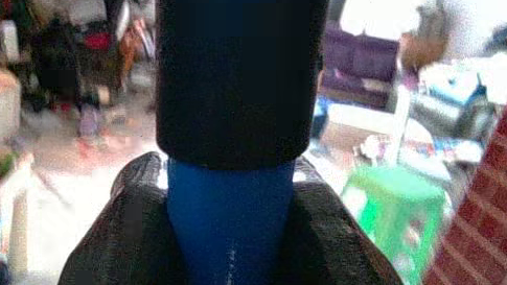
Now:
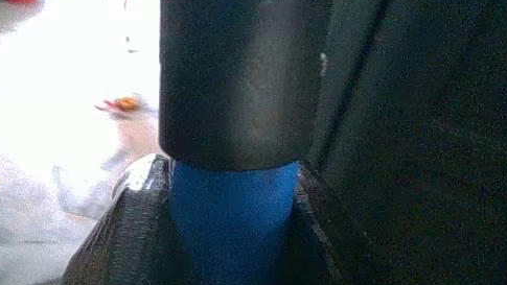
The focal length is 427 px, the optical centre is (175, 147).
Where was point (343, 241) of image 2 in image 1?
on the gripper
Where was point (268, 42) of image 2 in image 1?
moved
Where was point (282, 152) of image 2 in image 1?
on the gripper
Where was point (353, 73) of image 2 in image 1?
out of view
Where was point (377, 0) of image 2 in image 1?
out of view
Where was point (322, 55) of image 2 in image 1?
on the gripper
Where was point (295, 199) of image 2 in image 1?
on the gripper
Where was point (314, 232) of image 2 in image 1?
on the gripper
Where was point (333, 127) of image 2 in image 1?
out of view
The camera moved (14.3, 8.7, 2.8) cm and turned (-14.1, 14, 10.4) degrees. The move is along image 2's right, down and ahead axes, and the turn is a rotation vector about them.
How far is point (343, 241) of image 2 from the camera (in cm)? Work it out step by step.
In image 1: it moves with the camera, so can't triangulate
Depth ~ 6.4 cm
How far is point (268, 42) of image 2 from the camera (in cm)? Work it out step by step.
In image 1: it moved, so can't triangulate
Depth ~ 5.7 cm
